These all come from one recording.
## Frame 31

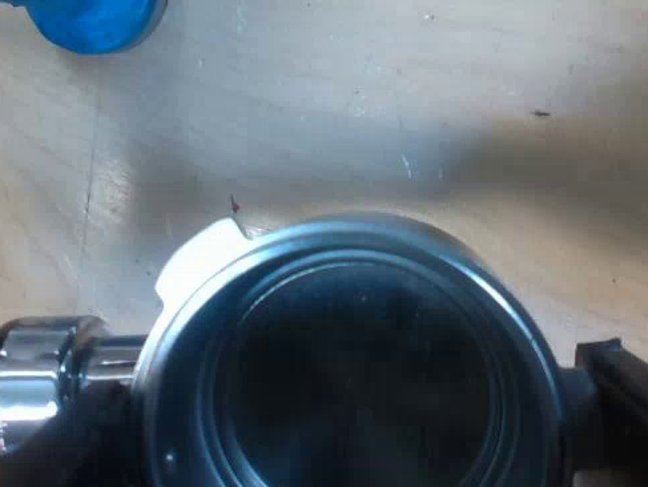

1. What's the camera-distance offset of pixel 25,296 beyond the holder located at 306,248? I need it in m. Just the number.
0.200
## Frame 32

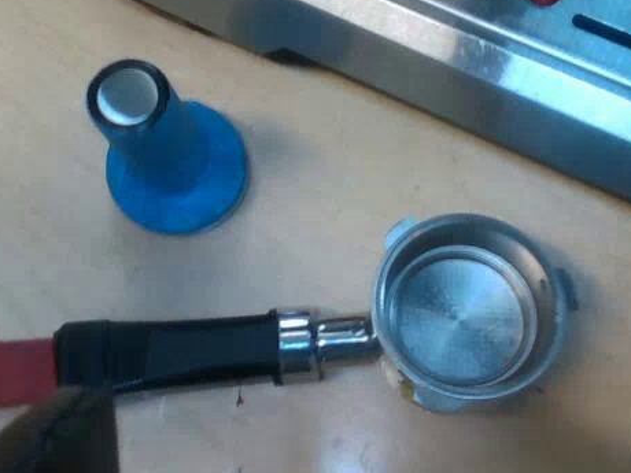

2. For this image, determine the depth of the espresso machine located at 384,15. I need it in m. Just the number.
0.262
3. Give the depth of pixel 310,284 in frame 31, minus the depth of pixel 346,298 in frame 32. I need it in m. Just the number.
-0.178
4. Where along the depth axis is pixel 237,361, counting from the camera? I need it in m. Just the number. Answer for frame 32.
0.270
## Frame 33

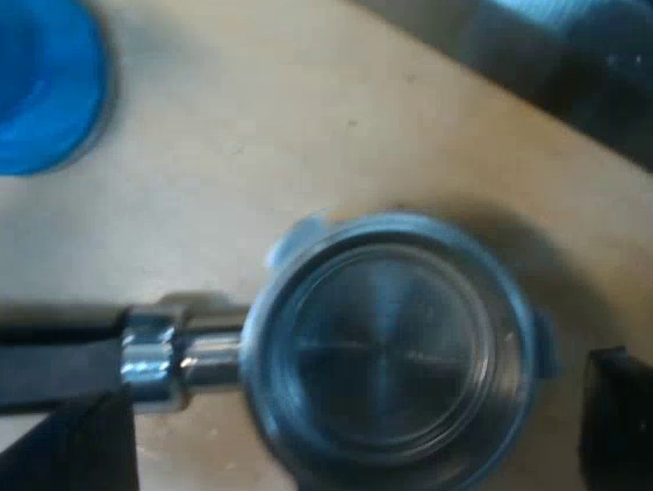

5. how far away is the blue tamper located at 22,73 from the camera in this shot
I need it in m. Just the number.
0.164
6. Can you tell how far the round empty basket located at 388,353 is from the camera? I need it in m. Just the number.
0.159
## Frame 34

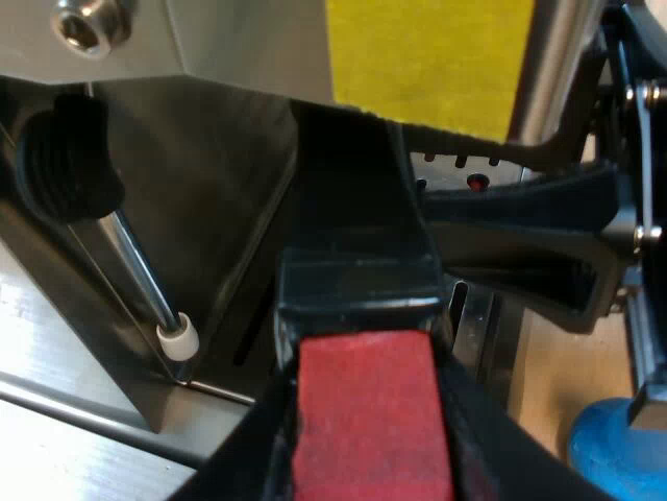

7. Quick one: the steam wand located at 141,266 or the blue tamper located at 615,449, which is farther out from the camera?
blue tamper
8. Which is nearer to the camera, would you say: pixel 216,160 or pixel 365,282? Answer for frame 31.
pixel 365,282
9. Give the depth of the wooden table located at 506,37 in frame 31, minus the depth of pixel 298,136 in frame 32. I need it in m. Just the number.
-0.082
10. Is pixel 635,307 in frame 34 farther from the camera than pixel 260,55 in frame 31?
no
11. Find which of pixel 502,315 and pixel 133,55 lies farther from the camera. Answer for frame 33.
pixel 133,55
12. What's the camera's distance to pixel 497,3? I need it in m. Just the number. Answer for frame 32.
0.258
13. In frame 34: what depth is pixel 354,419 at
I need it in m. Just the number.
0.081
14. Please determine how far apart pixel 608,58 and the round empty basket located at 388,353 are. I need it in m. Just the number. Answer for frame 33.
0.075
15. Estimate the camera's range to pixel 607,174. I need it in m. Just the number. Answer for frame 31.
0.226
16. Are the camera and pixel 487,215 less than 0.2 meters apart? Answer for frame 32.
no
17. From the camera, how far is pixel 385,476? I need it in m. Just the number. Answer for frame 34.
0.076
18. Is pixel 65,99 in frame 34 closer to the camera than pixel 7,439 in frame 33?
yes
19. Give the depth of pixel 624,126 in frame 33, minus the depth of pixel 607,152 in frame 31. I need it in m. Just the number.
-0.079
